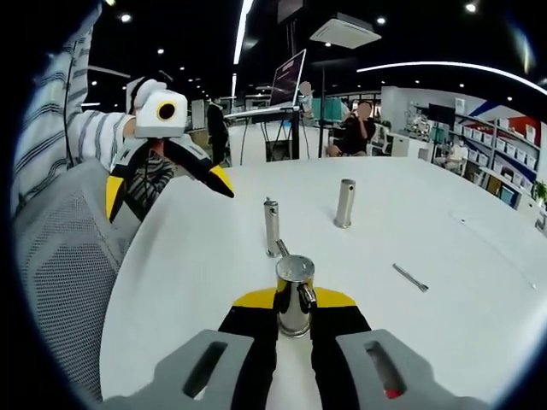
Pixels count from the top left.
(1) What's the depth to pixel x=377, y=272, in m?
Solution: 0.166 m
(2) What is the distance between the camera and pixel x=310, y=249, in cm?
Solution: 20.5 cm
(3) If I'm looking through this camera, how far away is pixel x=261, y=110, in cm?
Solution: 53.1 cm
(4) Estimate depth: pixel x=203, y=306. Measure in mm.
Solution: 134 mm
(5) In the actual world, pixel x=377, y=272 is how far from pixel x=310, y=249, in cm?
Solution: 8.1 cm
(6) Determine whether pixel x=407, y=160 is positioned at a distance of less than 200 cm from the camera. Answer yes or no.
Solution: Yes
